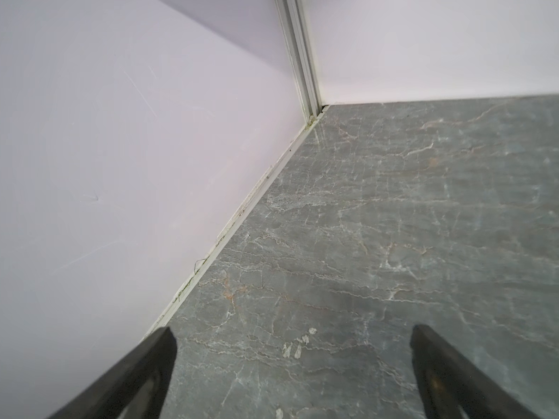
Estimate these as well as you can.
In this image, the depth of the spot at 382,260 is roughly 10 inches.
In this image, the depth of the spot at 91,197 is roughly 10 inches.
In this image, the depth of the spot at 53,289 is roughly 10 inches.
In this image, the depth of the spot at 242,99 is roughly 16 inches.
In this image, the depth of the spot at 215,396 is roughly 9 inches.
